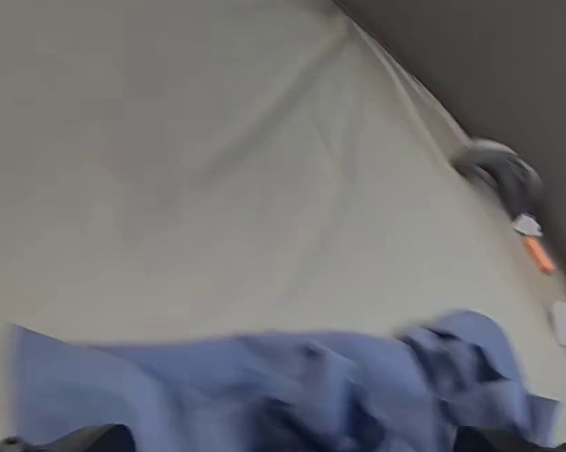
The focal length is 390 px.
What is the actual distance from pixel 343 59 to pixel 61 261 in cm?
67.7

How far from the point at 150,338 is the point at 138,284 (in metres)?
0.036

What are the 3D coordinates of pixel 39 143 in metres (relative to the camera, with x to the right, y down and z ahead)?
(-0.185, -0.065, 0.256)

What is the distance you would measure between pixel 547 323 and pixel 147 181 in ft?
1.794

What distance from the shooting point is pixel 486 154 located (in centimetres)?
59.9

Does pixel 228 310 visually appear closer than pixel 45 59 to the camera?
Yes

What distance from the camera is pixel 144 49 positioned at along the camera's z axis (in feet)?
1.337

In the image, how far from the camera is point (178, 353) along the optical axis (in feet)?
0.655

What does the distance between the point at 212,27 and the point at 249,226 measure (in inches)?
15.00

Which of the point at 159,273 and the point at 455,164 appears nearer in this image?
the point at 159,273

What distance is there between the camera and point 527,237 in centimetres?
62.3

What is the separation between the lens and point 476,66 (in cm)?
77.9

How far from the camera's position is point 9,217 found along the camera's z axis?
0.210 metres

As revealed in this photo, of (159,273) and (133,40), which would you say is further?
(133,40)

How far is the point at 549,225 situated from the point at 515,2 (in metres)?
0.508

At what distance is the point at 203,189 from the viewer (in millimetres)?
309

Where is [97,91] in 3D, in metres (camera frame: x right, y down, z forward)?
(-0.170, -0.125, 0.322)

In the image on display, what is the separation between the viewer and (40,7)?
36.9 centimetres

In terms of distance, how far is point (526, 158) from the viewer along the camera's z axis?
67.7cm

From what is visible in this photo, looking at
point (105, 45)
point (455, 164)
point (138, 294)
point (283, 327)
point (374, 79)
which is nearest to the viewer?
point (138, 294)

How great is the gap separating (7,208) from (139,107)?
0.164 metres

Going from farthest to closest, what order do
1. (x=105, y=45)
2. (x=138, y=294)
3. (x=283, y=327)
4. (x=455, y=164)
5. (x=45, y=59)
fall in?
(x=455, y=164), (x=105, y=45), (x=45, y=59), (x=283, y=327), (x=138, y=294)

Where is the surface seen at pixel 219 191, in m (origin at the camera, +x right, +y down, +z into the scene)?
(-0.052, -0.028, 0.316)
